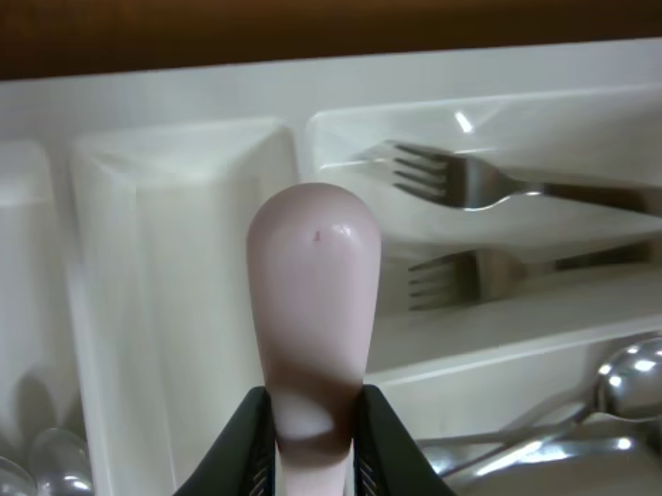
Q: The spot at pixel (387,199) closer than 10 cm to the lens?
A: No.
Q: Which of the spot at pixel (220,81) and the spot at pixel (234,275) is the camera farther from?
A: The spot at pixel (234,275).
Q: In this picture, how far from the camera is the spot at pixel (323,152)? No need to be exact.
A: Approx. 20 cm.
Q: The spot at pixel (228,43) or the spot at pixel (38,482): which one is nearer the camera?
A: The spot at pixel (38,482).
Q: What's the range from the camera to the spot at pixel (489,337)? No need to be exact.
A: Approx. 19 cm.
